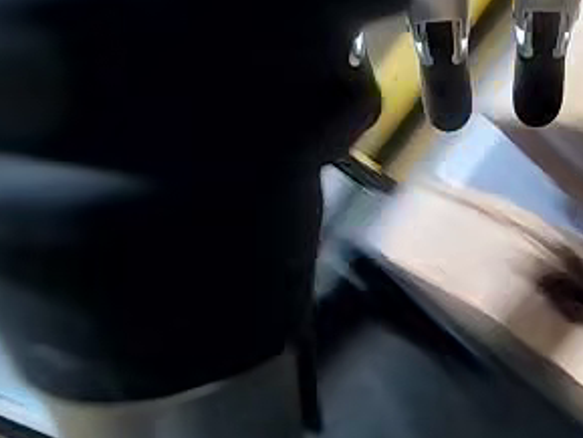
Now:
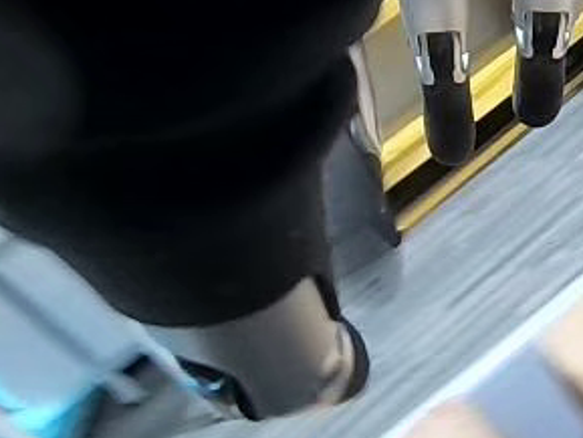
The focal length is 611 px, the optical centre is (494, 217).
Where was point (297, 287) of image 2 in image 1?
on the gripper
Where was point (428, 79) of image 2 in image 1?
on the gripper
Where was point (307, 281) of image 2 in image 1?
on the gripper
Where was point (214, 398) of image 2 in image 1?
on the gripper
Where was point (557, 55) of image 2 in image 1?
on the gripper
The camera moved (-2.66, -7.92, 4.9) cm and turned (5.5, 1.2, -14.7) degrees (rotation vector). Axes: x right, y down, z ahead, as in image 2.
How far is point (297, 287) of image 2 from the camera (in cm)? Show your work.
Same point in image 1: it moves with the camera, so can't triangulate
Depth ~ 8.9 cm
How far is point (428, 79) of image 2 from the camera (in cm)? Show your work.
Same point in image 1: it moves with the camera, so can't triangulate
Depth ~ 15.2 cm
